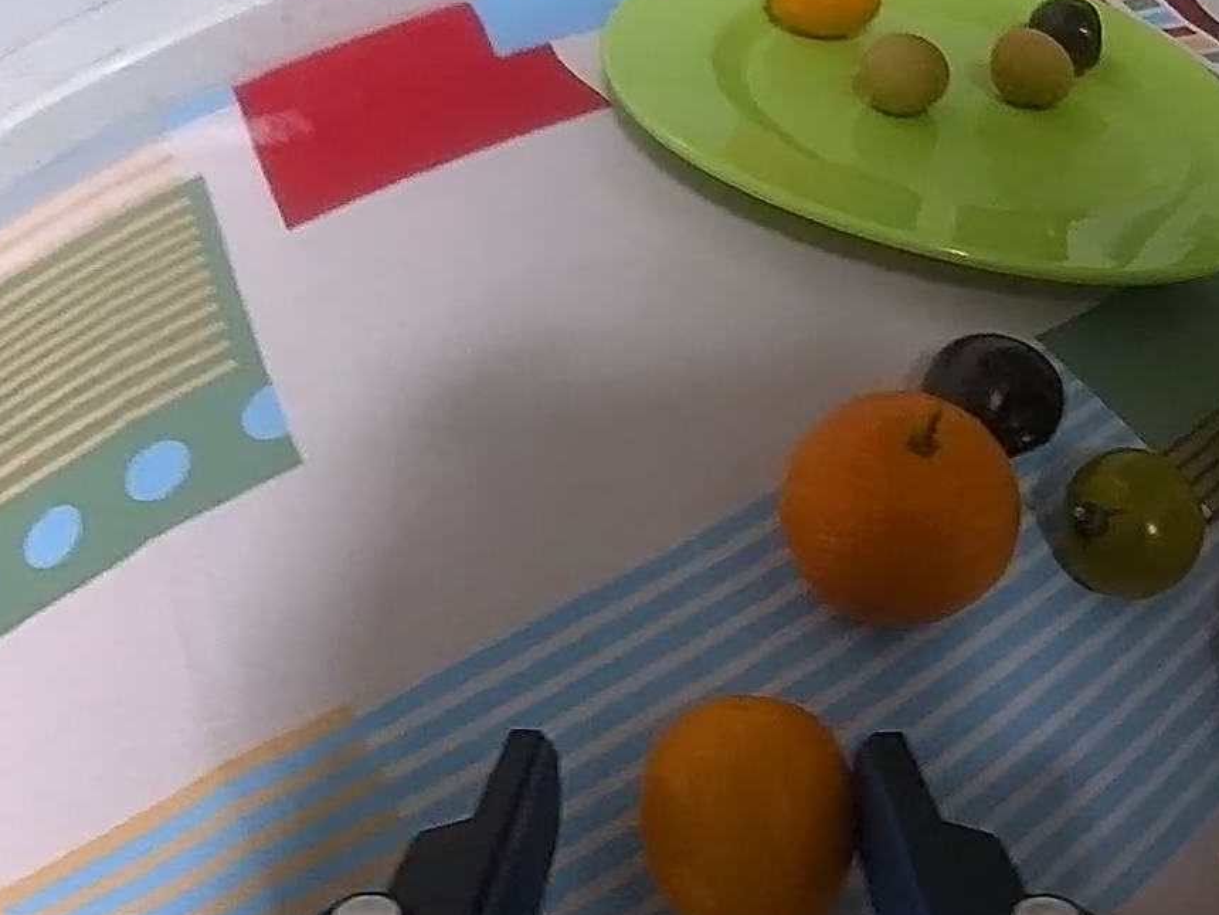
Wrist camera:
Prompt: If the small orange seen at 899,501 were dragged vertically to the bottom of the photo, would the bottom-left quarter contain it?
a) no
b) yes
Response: a

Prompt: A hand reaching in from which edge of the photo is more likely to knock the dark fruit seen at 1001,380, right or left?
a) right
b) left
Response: a

